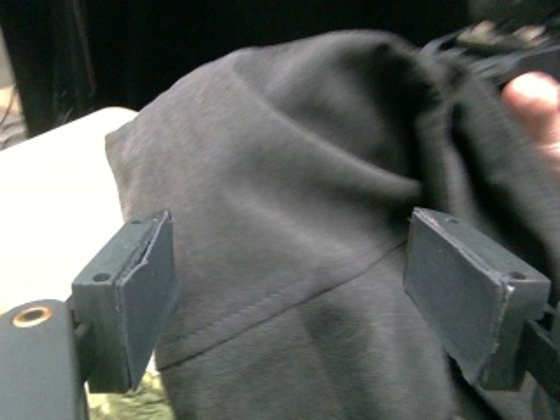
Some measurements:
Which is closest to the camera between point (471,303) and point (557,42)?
point (471,303)

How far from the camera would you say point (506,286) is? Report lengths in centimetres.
7.1cm

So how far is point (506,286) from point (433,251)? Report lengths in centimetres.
2.5cm

